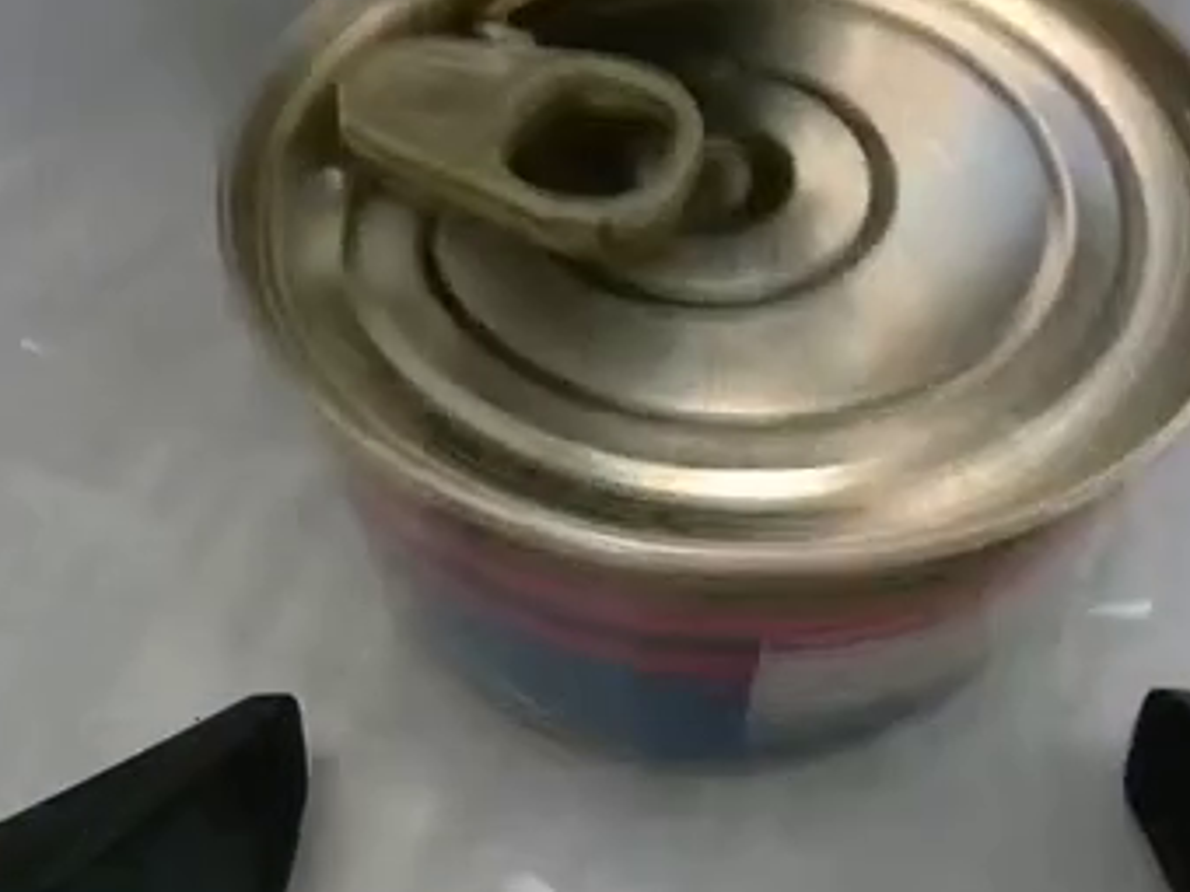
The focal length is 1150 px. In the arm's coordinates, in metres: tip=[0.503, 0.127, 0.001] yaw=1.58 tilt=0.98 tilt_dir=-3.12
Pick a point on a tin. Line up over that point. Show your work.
Tin: at (733, 323)
Spot straight below the gripper: (758, 762)
Error right in the image ≈ -0.003 m
Error up in the image ≈ 0.018 m
Image right, in the arm's axes = (cos(yaw), sin(yaw)) = (cos(1.58), sin(1.58)) = (-0.009, 1.000)
Image up, in the arm's axes = (-sin(yaw), cos(yaw)) = (-1.000, -0.009)
Move = error right × image right + error up × image up = -0.003 × (-0.009, 1.000) + 0.018 × (-1.000, -0.009) = (-0.018, -0.003) m
Goal = tip + move = (0.503, 0.127) + (-0.018, -0.003) = (0.485, 0.124) m
Distance to move = √((-0.018)² + (-0.003)²) = 0.018 m
Lined up to begin with (within 0.02 m)? 0.018 < 0.02, so yes
